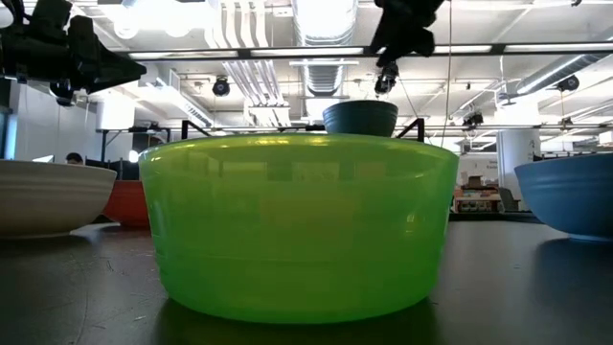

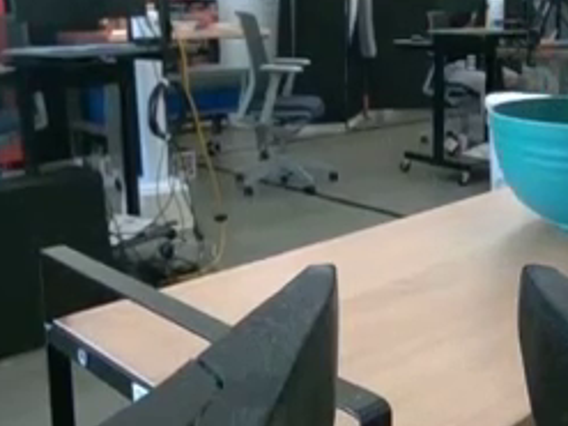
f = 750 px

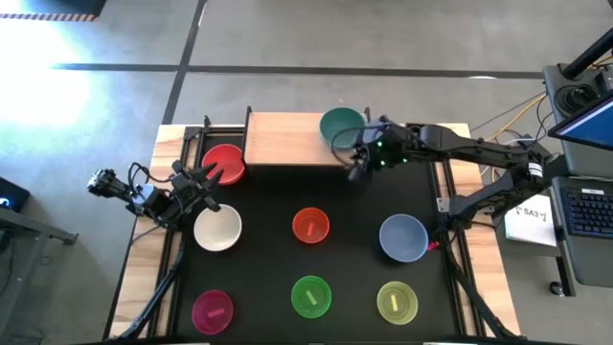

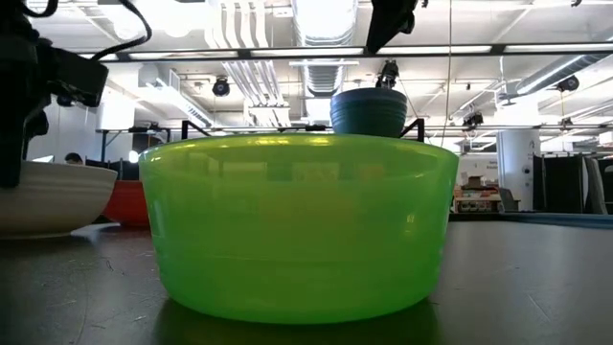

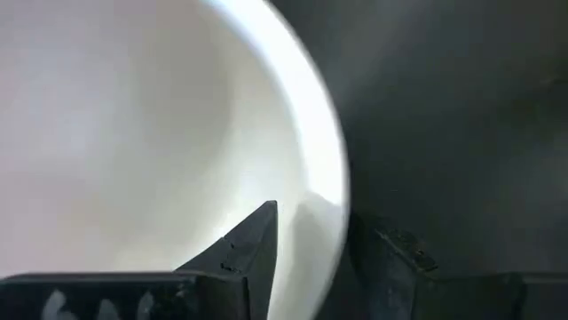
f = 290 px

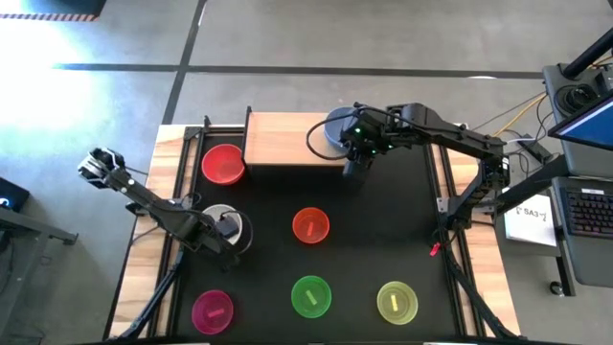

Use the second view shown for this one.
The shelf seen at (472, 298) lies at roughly 0.4 metres from the camera.
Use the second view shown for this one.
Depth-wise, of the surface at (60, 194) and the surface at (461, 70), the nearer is the surface at (60, 194).
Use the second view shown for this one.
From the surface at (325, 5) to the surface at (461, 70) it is 1.1 metres.
